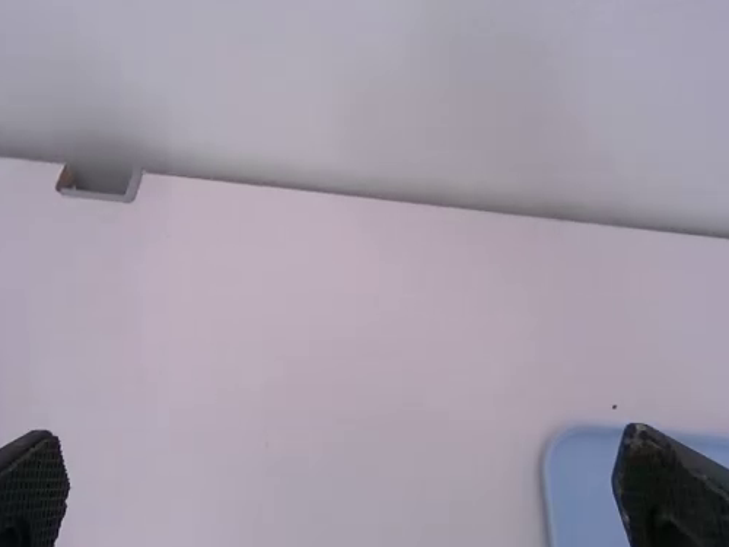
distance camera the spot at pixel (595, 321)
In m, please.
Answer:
0.462
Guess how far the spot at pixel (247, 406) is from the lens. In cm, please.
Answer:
38.9
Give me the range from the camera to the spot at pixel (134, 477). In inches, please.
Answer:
14.0
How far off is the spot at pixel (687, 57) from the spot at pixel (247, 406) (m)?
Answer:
0.371
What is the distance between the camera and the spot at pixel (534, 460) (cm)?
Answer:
40.1
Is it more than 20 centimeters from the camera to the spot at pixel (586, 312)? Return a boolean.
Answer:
True
